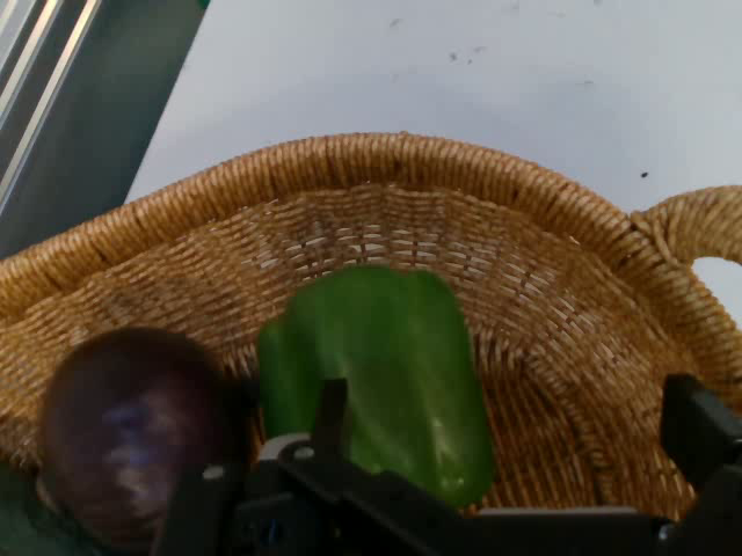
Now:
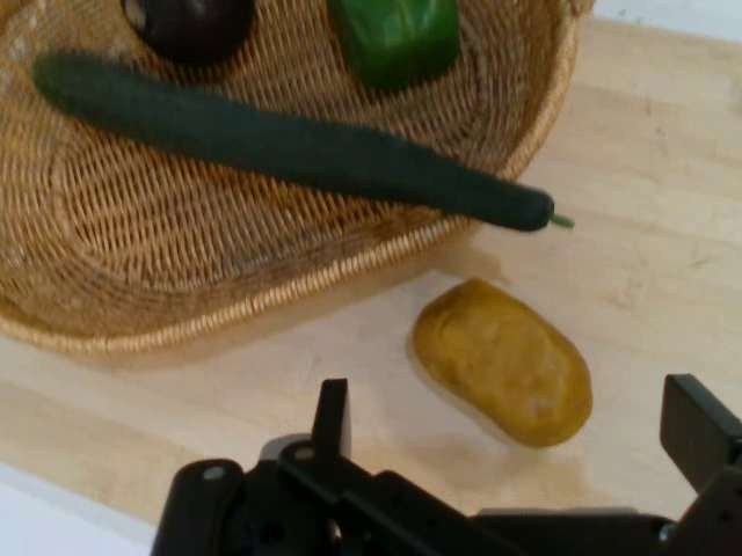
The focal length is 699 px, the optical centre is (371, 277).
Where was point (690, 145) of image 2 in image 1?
out of view
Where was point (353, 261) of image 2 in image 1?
out of view
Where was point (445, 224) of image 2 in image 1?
out of view
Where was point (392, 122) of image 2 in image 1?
out of view
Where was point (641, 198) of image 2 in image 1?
out of view
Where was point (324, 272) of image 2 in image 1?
out of view
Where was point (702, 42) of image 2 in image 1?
out of view
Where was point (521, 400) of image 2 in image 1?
out of view
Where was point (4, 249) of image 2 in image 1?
out of view
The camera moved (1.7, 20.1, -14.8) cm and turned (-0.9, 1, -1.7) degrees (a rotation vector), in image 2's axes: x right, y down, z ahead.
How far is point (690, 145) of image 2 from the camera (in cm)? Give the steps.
In image 1: out of view, so can't triangulate
Depth by eye ≈ 38.2 cm
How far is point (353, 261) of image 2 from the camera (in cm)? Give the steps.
In image 1: out of view, so can't triangulate
Depth by eye ≈ 32.1 cm
